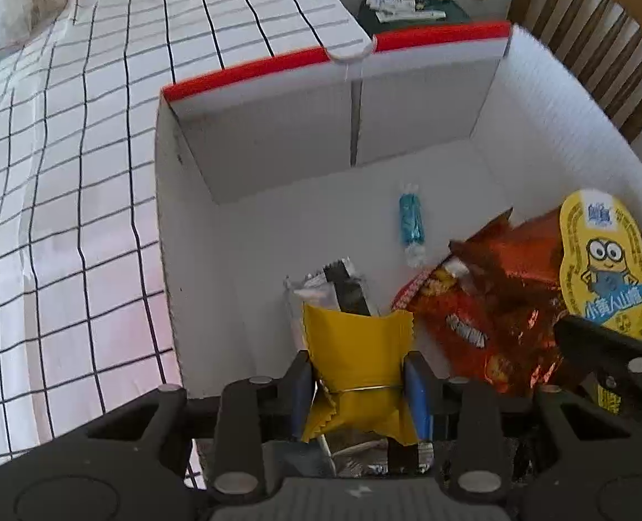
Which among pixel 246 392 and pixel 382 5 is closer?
pixel 246 392

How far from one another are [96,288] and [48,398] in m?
0.085

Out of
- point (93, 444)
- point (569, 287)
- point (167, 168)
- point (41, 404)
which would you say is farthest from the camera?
point (41, 404)

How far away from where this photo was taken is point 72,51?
1.199 feet

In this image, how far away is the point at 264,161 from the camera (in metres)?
0.253

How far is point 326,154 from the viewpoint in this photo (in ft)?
0.872

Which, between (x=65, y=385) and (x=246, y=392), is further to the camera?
(x=65, y=385)

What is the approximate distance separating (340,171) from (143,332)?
0.171 m

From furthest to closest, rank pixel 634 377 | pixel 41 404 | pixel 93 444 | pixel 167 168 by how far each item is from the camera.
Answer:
pixel 41 404, pixel 167 168, pixel 634 377, pixel 93 444

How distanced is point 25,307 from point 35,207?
0.284 feet

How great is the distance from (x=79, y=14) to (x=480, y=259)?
589 millimetres

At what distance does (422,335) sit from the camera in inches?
9.05

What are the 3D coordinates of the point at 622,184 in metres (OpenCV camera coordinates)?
(0.152, -0.039, 0.167)

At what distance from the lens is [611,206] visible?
15.1cm

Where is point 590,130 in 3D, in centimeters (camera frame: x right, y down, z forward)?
(14.1, -7.0, 17.9)

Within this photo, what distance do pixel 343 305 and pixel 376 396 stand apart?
83 millimetres

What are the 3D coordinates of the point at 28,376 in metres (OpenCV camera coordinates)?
(-0.208, 0.080, 0.231)

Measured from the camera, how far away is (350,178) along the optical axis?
282 mm

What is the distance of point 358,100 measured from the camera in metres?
0.229

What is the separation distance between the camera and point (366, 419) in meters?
0.134

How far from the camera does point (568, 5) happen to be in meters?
0.621

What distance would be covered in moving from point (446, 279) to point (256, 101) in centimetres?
14.0

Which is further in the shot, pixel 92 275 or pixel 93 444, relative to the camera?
pixel 92 275
